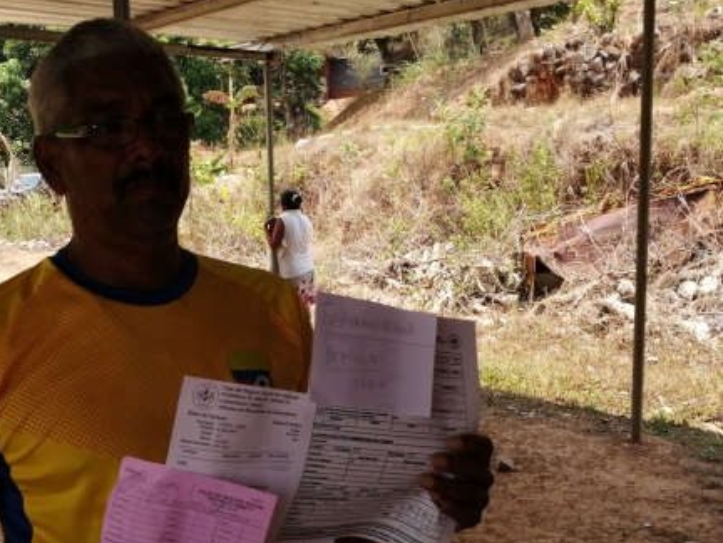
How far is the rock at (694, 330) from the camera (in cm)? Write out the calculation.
Edge pixels: (683, 320), (709, 340)
Actual size ≈ 30.1 cm
Size in the image = √((709 − 683)² + (340 − 320)²) = 33 px
Focal length ≈ 870 px
Depth = focal length × actual size / size in the image = 870 × 30.1 / 33 = 793.5 cm
